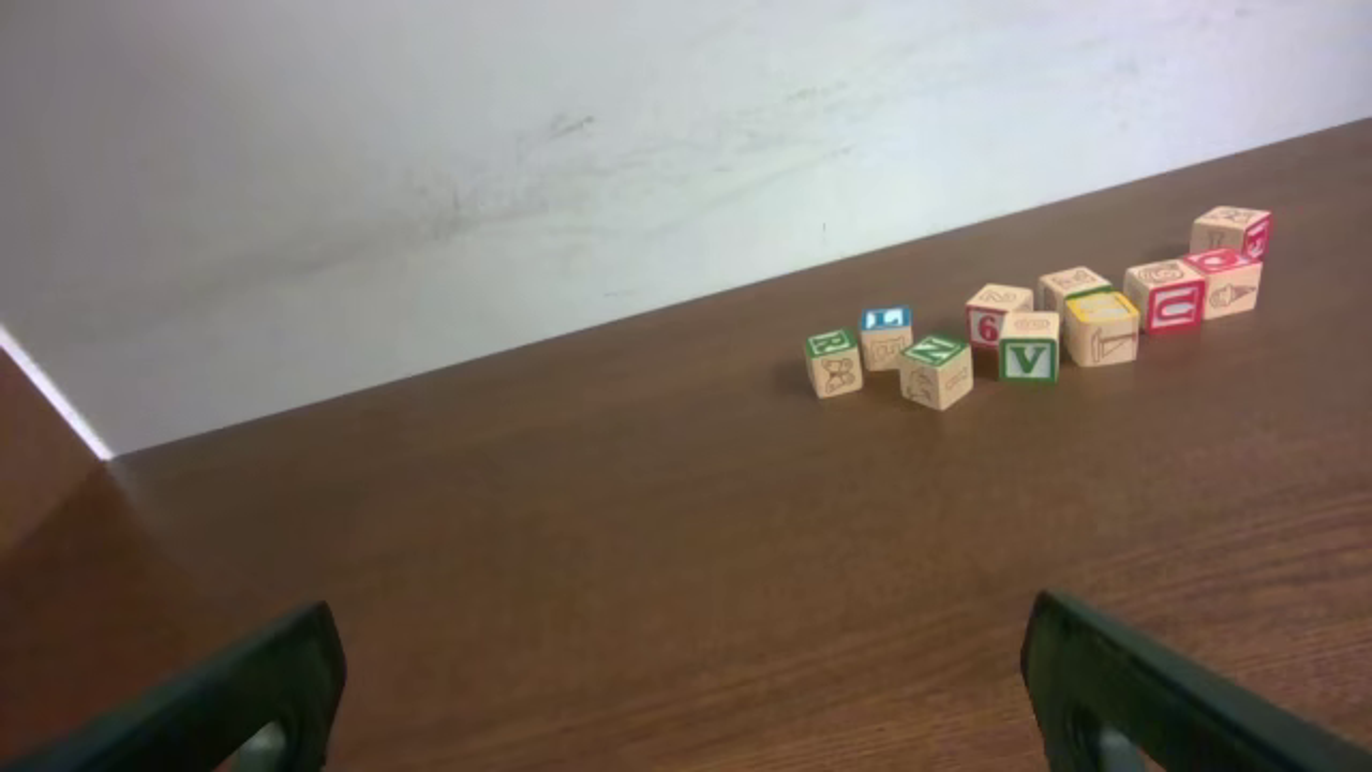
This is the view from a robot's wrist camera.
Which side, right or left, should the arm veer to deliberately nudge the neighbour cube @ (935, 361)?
right
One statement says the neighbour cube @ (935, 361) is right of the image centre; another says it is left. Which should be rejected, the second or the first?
the second
